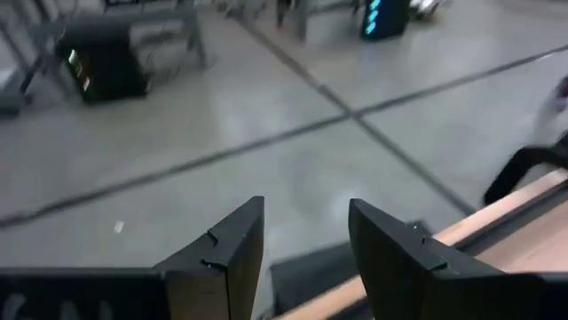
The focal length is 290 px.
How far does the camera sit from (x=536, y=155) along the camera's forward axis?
0.447 meters

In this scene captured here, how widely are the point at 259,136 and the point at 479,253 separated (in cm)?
168.5

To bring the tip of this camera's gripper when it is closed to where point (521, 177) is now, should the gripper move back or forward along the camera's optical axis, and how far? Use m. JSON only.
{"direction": "forward", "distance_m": 0.363}

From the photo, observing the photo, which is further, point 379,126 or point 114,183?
point 379,126

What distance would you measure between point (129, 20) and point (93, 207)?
1.408 meters

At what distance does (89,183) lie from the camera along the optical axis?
167.0 centimetres

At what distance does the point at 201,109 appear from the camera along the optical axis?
7.290 feet

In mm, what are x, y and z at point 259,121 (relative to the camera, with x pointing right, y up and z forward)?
(-194, 298, 2086)

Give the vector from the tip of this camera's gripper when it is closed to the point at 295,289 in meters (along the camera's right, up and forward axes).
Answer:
(0.012, -0.268, 0.541)

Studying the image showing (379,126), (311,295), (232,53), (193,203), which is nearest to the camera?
(311,295)

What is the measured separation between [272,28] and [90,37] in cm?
201.7

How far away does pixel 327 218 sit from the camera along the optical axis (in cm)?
144.4

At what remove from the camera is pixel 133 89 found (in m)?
2.290

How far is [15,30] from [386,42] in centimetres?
333.5

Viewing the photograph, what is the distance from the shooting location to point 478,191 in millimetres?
1519

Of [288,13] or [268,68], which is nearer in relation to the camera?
[268,68]

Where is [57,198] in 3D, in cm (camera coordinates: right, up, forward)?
(-127.9, -20.2, 158.7)

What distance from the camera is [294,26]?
342.1cm

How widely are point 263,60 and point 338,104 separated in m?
1.042

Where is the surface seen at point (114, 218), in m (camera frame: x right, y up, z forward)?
(-0.894, -0.289, 1.480)

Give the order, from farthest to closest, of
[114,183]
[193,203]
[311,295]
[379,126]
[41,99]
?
1. [41,99]
2. [379,126]
3. [114,183]
4. [193,203]
5. [311,295]

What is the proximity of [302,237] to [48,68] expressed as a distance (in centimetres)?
250.2

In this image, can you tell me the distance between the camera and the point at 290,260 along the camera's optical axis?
0.708 m

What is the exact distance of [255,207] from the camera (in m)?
0.094

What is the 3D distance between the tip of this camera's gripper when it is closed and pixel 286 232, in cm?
132.1

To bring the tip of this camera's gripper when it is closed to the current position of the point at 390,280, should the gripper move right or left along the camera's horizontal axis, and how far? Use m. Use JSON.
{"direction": "right", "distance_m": 0.018}

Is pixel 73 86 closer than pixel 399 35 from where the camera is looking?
Yes
